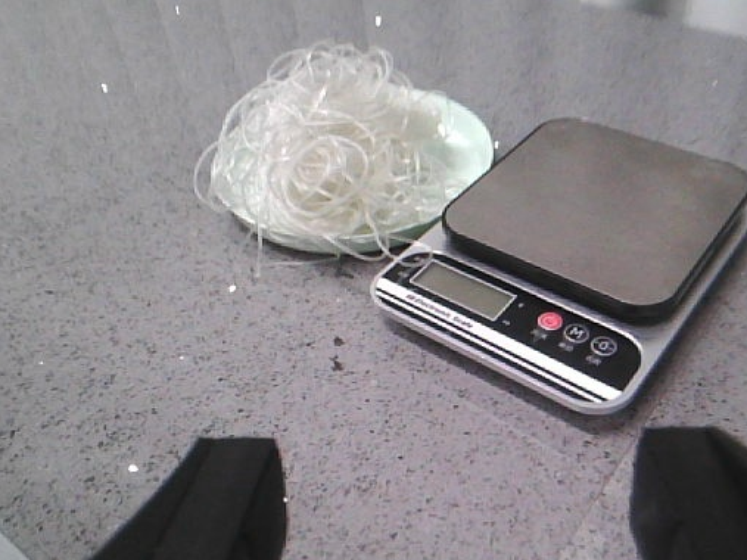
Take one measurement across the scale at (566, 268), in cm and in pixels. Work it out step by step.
Actual span ≈ 14.7 cm
Edges: (476, 181), (683, 323)
Apparent span = √((683 − 476)² + (323 − 181)²) = 251 px
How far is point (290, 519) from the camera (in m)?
0.312
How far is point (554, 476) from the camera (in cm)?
32.6
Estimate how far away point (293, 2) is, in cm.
76.1
